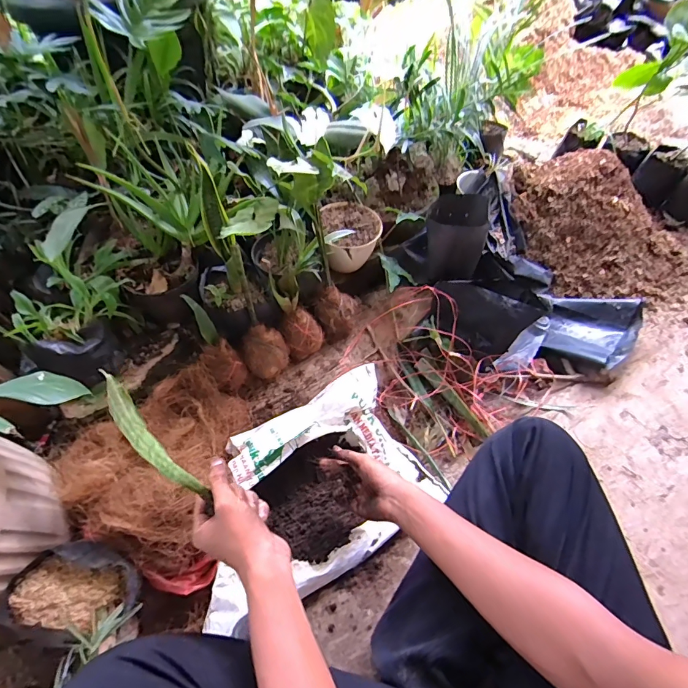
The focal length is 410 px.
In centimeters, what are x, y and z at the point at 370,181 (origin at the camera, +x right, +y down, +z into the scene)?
(6.2, -38.2, 95.4)

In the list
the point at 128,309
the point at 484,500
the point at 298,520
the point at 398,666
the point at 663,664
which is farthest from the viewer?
the point at 128,309

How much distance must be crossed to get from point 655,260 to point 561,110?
94.2 centimetres

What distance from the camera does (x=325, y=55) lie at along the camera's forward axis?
1265 mm

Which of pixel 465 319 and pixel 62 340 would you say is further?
pixel 465 319

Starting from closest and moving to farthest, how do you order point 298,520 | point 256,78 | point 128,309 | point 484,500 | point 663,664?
point 663,664 → point 484,500 → point 298,520 → point 128,309 → point 256,78

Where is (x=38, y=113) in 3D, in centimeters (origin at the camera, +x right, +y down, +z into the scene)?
(-68.7, -51.9, 91.8)

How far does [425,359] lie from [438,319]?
0.341ft

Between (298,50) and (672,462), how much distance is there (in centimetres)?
146.7

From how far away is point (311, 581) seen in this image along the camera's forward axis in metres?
0.589

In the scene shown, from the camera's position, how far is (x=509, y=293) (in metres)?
0.818

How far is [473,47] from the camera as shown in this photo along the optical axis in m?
1.038

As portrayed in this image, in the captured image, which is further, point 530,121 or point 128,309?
point 530,121

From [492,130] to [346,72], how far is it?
0.485 metres

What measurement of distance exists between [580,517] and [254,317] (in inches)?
23.06

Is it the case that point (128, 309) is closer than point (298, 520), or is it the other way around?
point (298, 520)

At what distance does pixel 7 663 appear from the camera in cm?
58.7

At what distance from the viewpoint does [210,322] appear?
729 mm

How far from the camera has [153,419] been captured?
68.1cm

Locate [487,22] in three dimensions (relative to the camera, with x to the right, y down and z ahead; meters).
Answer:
(0.365, -0.820, 1.026)

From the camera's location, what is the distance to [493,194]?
954 mm

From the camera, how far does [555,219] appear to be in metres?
0.941

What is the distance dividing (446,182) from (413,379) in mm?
530
